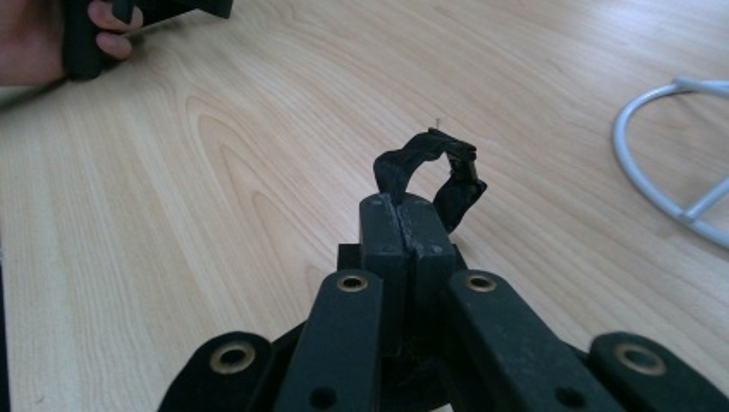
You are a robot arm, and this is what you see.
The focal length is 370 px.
Give the depth of the point at <286, 129> relative to the camera.
A) 15.9 cm
B) 10.5 cm
C) 24.0 cm
D) 36.3 cm

C

If I drew a straight line from the point at <509, 246> to the point at <540, 28>, how long would it be?
A) 21.3 cm
B) 33.7 cm
C) 84.1 cm
D) 53.2 cm

A

Would you say the point at <150, 222> lies more than 34 cm from where the camera is?
A) No
B) Yes

A

what is distance of the point at <227, 253> to the camera
A) 18.4 cm
B) 9.2 cm

A

